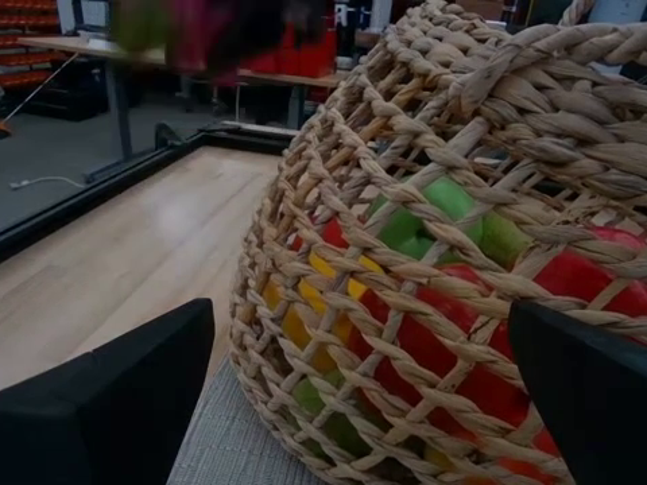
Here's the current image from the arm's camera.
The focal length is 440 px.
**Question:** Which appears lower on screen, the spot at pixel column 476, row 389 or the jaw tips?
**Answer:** the spot at pixel column 476, row 389

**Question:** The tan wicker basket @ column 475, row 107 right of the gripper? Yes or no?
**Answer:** yes

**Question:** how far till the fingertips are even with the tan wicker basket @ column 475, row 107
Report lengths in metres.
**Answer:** 0.043 metres

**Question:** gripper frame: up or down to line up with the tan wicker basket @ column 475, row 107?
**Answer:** up

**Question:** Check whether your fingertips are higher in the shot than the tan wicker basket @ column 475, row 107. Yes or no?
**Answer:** no

